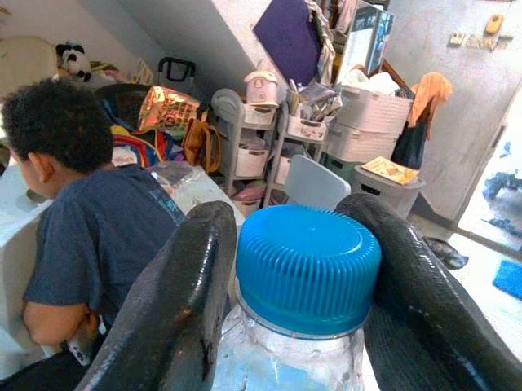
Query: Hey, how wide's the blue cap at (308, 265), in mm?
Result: The blue cap at (308, 265): about 30 mm.
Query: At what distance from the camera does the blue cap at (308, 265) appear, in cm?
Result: It's about 6.6 cm away.
